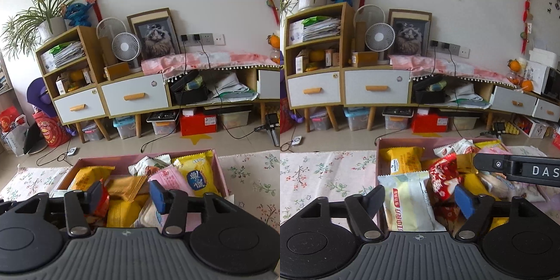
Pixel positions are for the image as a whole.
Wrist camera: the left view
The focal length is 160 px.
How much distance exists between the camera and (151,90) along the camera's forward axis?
853 millimetres

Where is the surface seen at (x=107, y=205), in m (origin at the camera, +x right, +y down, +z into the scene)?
(-0.038, 0.079, 0.181)

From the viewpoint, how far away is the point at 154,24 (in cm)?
84.9

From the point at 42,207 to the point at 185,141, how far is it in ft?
3.00

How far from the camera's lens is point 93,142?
1.17 meters

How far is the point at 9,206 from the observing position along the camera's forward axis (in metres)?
0.14

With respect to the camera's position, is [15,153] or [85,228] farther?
[15,153]

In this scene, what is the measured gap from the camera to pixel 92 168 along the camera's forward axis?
0.825 ft

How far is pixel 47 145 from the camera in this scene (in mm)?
1329

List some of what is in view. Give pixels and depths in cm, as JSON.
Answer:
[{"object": "pink packet", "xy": [170, 179], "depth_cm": 16.8}, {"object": "gold packet", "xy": [127, 187], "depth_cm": 20.1}]

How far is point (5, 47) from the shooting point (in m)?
0.79

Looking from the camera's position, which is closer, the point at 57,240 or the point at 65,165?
the point at 57,240

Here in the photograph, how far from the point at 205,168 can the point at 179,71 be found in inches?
27.59

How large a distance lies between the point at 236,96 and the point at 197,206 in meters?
0.88

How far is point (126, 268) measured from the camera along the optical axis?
36mm

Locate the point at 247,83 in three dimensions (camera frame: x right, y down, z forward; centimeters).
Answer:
(66.6, -34.8, 77.3)

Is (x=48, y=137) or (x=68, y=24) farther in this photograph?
(x=48, y=137)

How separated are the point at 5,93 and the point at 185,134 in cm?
185.4
